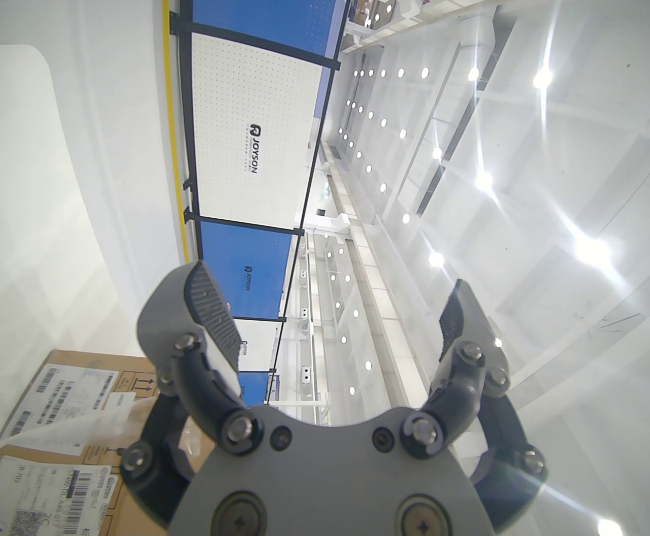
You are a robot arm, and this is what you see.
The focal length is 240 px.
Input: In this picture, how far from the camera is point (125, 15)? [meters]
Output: 1.050
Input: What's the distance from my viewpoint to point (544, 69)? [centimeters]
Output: 353.6
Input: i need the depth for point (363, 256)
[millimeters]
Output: 7349
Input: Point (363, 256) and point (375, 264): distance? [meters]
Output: 0.434
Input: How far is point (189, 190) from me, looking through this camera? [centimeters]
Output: 230.3
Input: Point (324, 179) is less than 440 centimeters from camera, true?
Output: No
